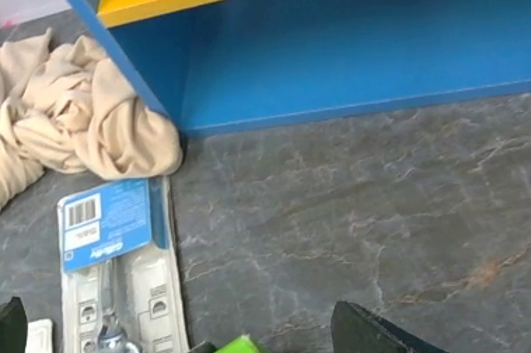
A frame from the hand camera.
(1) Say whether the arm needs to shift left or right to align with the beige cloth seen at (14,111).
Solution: left
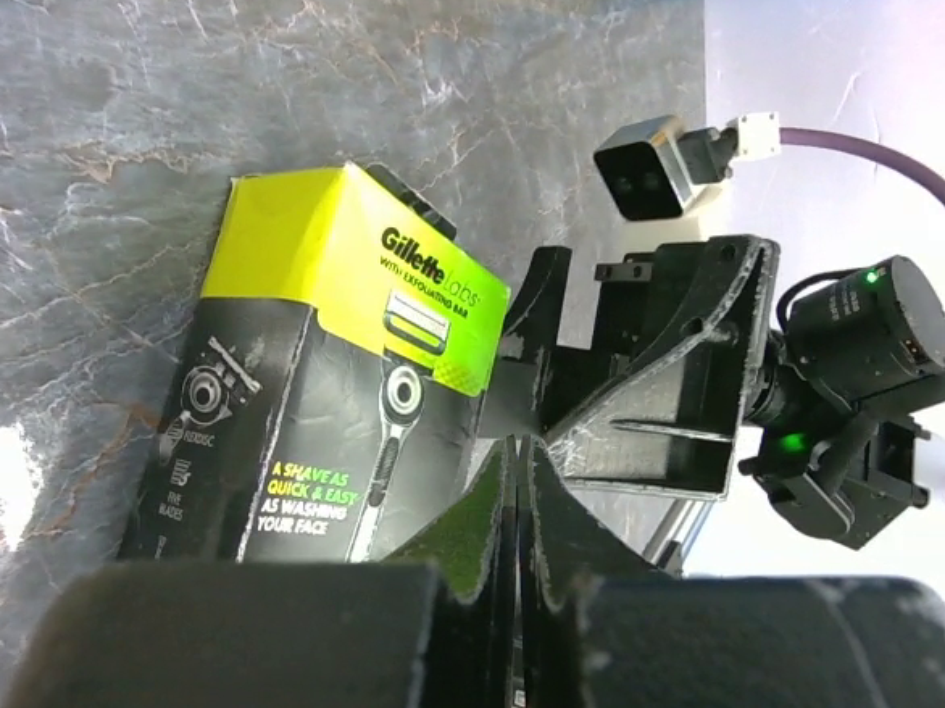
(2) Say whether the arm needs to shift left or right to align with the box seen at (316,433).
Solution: left
